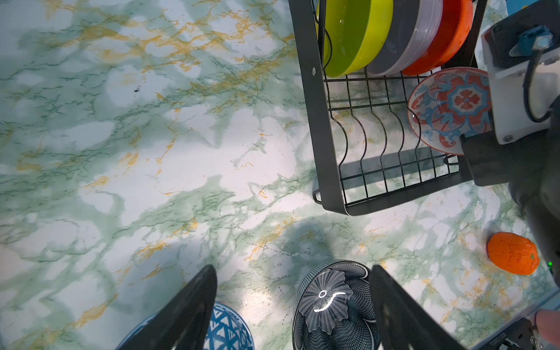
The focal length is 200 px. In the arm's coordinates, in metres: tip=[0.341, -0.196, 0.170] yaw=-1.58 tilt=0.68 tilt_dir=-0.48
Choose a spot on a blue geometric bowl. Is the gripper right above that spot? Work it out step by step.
Blue geometric bowl: pixel (228, 336)
Spot straight below the gripper: (244, 224)
Error right in the picture ~ -0.019 m
Error up in the picture ~ -0.084 m
Picture right, in the arm's axes = (cos(yaw), sin(yaw)) = (cos(-1.58), sin(-1.58)) = (-0.009, -1.000)
Picture up, in the arm's axes = (-sin(yaw), cos(yaw)) = (1.000, -0.009)
Move = error right * picture right + error up * picture up = -0.019 * (-0.009, -1.000) + (-0.084) * (1.000, -0.009) = (-0.084, 0.020) m
New position = tip + move = (0.341, -0.196) + (-0.084, 0.020) = (0.257, -0.176) m
Distance to move = sqrt((-0.084)**2 + 0.020**2) = 0.086 m
Lined up (within 0.02 m)? 0.086 >= 0.02, so no
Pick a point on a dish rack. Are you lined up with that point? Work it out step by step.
Dish rack: pixel (378, 168)
Spot straight below the gripper: (244, 224)
Error right in the picture ~ 0.207 m
Error up in the picture ~ 0.072 m
Picture right, in the arm's axes = (cos(yaw), sin(yaw)) = (cos(-1.58), sin(-1.58)) = (-0.009, -1.000)
Picture up, in the arm's axes = (-sin(yaw), cos(yaw)) = (1.000, -0.009)
Move = error right * picture right + error up * picture up = 0.207 * (-0.009, -1.000) + 0.072 * (1.000, -0.009) = (0.070, -0.208) m
New position = tip + move = (0.341, -0.196) + (0.070, -0.208) = (0.411, -0.404) m
Distance to move = sqrt(0.070**2 + (-0.208)**2) = 0.219 m
Lined up (within 0.02 m)? 0.219 >= 0.02, so no
